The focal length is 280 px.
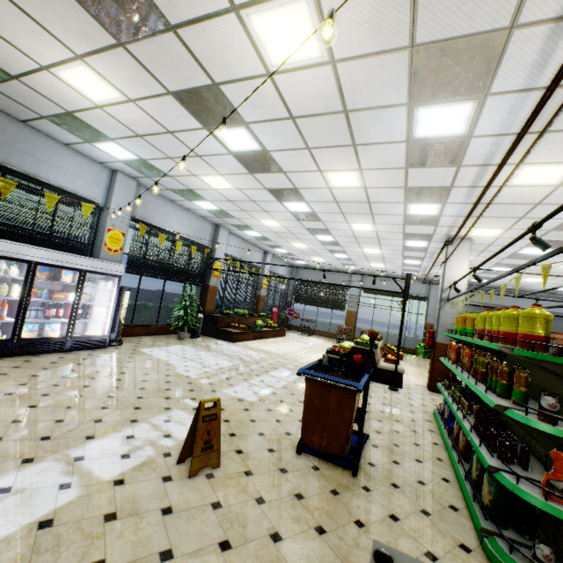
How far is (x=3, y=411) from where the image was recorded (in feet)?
12.1

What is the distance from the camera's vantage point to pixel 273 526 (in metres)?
2.53

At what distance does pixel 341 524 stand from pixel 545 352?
8.58 ft

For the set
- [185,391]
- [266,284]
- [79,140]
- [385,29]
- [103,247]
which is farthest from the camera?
[266,284]

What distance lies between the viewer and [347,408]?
318 cm

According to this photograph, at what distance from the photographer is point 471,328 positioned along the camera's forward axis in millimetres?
5129

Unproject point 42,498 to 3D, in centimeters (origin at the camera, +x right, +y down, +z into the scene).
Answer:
(-205, 187, 242)

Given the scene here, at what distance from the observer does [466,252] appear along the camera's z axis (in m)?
8.98

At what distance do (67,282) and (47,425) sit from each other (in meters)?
4.14

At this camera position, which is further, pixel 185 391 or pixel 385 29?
pixel 185 391

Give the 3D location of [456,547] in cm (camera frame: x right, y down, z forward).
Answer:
(165, 250, 264)

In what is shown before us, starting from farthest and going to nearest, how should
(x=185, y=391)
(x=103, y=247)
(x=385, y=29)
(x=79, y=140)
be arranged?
(x=103, y=247)
(x=79, y=140)
(x=185, y=391)
(x=385, y=29)

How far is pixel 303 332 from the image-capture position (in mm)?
19906

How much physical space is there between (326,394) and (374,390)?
5.35m

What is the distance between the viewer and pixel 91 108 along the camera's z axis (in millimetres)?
5320

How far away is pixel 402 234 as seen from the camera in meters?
9.78

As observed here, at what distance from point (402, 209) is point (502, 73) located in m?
4.49

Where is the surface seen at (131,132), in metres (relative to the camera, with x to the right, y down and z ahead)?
(-3.17, -3.15, 5.95)

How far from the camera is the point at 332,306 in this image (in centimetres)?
2078

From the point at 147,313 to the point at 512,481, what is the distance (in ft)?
34.3

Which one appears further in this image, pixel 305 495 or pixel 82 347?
pixel 82 347

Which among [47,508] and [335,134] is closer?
[47,508]

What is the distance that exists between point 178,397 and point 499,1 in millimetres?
6535
